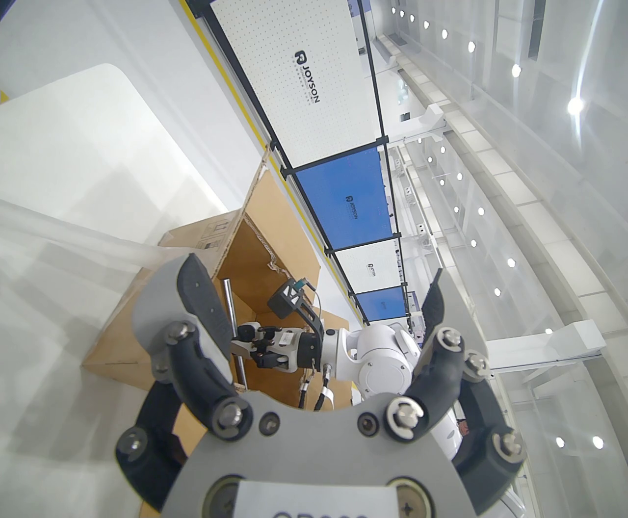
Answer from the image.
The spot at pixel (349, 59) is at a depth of 1824 mm.
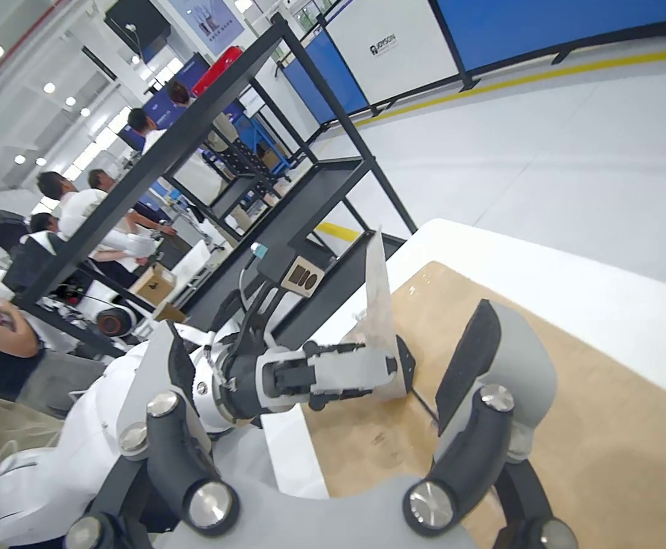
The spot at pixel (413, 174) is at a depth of 1858 mm.
